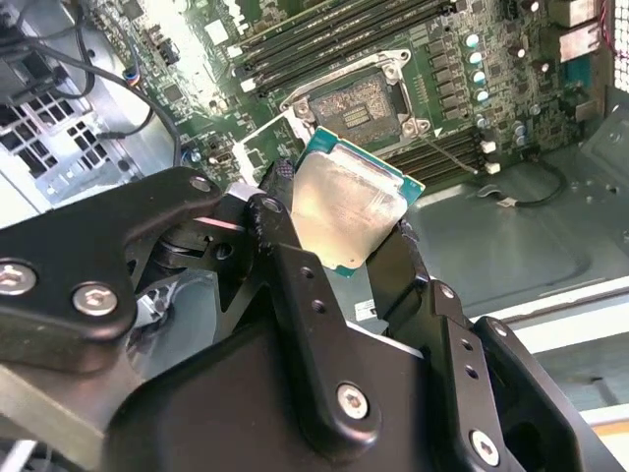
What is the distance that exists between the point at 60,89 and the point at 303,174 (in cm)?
27.3

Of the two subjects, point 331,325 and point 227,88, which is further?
point 227,88

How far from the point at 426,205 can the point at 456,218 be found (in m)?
0.035

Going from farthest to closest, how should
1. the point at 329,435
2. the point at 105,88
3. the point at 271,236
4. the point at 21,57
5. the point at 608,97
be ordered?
1. the point at 105,88
2. the point at 608,97
3. the point at 21,57
4. the point at 271,236
5. the point at 329,435

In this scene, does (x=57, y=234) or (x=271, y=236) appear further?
(x=271, y=236)

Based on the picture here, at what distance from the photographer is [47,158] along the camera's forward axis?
0.890 ft

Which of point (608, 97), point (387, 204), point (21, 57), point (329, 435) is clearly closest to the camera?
point (329, 435)

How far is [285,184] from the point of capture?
0.436 ft

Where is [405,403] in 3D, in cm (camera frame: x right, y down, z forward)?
(1.8, 3.3, 7.6)

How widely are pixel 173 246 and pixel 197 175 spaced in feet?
0.067

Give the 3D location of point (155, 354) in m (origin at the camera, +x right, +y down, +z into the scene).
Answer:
(-0.134, 0.103, 0.331)

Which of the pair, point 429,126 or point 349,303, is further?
point 429,126

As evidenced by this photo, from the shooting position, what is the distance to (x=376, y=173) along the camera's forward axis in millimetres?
137

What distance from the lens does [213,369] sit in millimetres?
63

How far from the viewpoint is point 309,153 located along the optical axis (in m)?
0.132

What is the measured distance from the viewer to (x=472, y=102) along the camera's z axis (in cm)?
29.5

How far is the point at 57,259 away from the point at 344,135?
268 millimetres

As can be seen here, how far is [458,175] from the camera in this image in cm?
32.8

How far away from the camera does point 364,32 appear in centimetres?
26.8

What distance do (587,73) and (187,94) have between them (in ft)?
0.947

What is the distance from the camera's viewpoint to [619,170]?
0.233 metres

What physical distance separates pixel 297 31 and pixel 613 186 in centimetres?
22.7

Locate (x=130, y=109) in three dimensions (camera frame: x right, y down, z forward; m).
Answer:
(-0.149, -0.102, 0.317)
